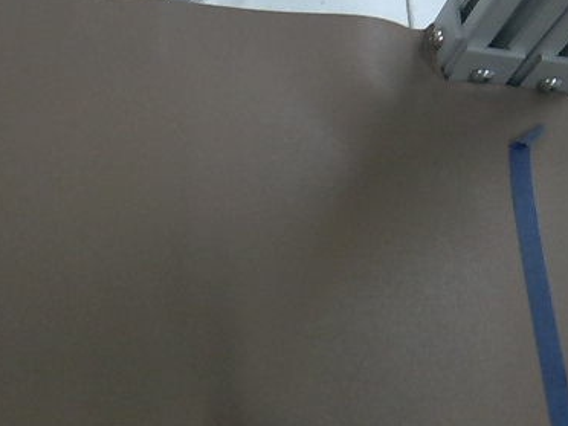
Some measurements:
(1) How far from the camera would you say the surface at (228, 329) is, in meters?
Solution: 0.255 m
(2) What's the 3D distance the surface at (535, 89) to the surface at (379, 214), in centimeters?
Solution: 10.8 cm
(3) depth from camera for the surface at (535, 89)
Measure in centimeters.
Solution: 33.6 cm
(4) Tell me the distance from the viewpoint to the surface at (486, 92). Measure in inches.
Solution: 13.0 in
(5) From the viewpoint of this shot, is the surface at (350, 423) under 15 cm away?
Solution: No
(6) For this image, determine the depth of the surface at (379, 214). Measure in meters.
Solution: 0.290 m
